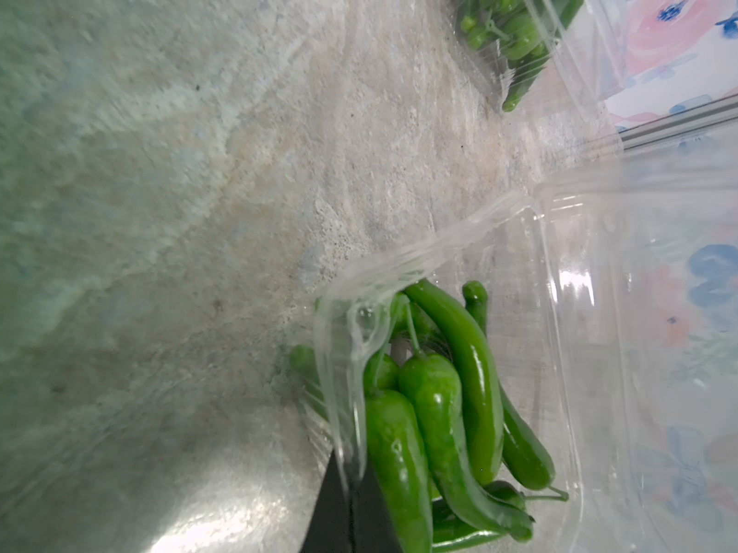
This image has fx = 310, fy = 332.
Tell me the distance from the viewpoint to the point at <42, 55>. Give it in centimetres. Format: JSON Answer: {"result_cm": 7.5}
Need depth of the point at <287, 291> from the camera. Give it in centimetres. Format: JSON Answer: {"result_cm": 11.9}
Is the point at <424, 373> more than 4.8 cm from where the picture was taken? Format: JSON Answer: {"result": true}
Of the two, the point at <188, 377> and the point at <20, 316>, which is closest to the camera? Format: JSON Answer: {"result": "point at <20, 316>"}
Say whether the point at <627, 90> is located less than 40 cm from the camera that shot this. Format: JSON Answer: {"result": false}
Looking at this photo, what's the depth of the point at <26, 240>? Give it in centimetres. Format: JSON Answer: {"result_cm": 7.1}
